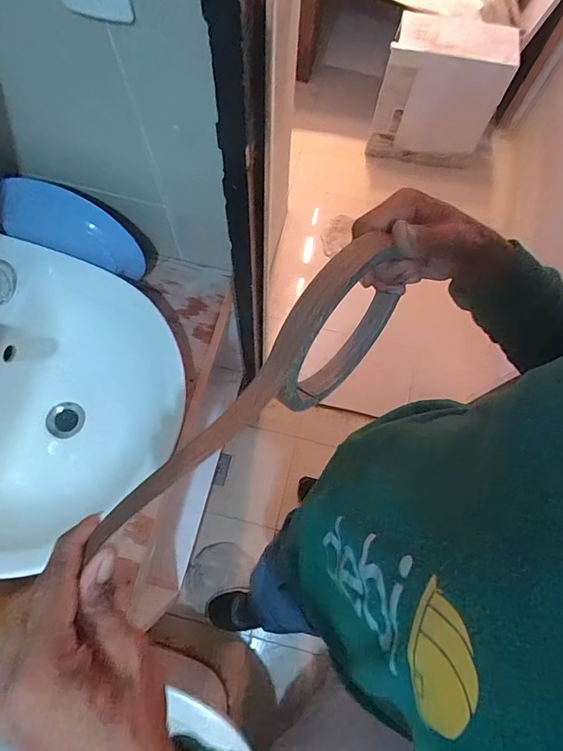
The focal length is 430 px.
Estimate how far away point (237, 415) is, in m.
0.348
